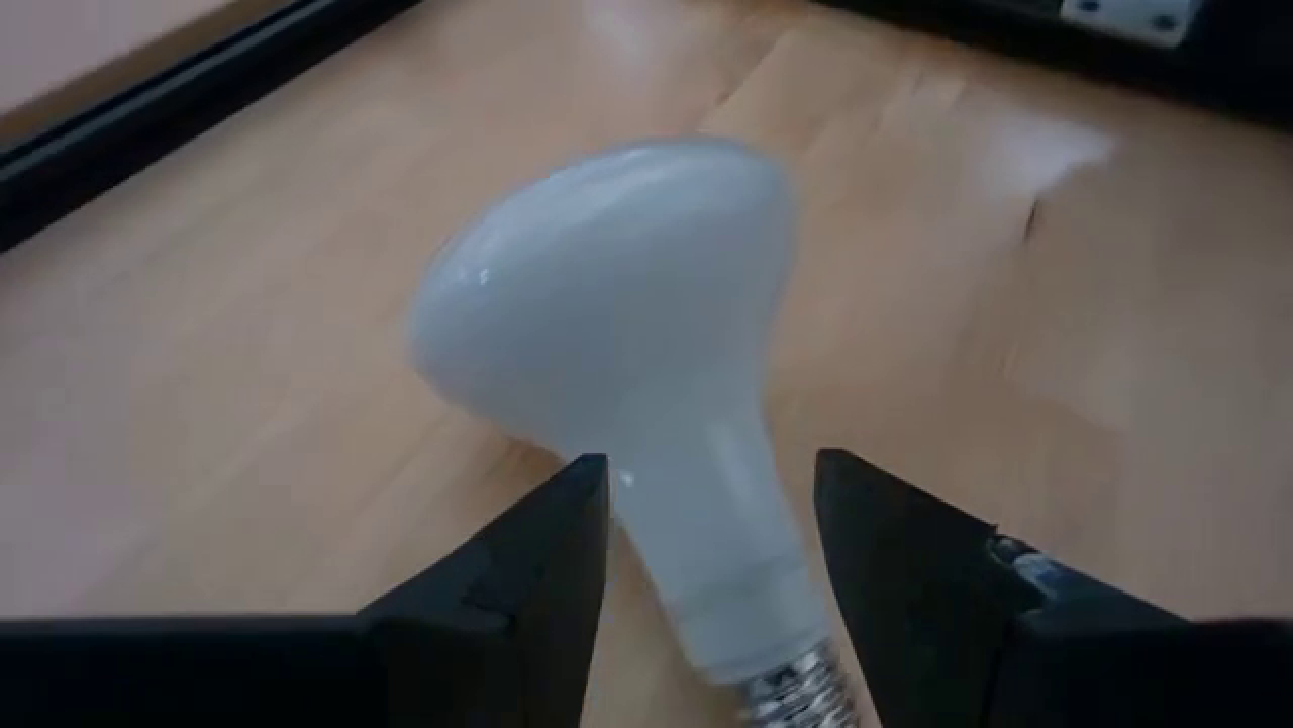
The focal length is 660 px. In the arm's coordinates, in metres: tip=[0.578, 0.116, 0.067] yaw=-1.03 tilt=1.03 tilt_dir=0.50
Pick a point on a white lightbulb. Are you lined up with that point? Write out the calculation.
White lightbulb: at (605, 304)
Where the gripper would land if it went straight down: (694, 548)
Gap right in the image ≈ -0.019 m
Gap up in the image ≈ 0.035 m
Image right, in the arm's axes = (cos(yaw), sin(yaw)) = (cos(-1.03), sin(-1.03)) = (0.515, -0.857)
Image up, in the arm's axes = (-sin(yaw), cos(yaw)) = (0.857, 0.515)
Move = gap right × image right + gap up × image up = -0.019 × (0.515, -0.857) + 0.035 × (0.857, 0.515) = (0.020, 0.034) m
Goal = tip + move = (0.578, 0.116) + (0.020, 0.034) = (0.598, 0.150) m
Distance to move = √(0.020² + 0.034²) = 0.039 m
Lined up (within 0.02 m)? 0.039 ≥ 0.02, so no
